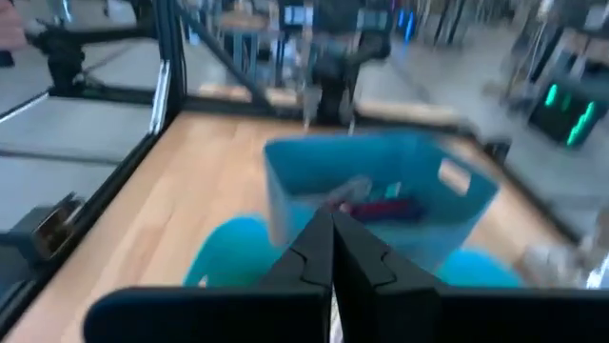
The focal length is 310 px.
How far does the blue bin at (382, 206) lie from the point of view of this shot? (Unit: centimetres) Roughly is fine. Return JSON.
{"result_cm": 47}
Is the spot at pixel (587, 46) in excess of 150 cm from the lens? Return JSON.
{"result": true}
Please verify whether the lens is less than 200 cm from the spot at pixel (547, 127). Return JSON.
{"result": false}
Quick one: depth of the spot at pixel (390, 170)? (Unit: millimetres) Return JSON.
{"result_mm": 501}
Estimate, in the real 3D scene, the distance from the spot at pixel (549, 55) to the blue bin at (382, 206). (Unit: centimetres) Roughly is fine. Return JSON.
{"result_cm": 426}
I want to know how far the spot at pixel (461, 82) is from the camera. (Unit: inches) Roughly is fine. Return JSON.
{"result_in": 162}
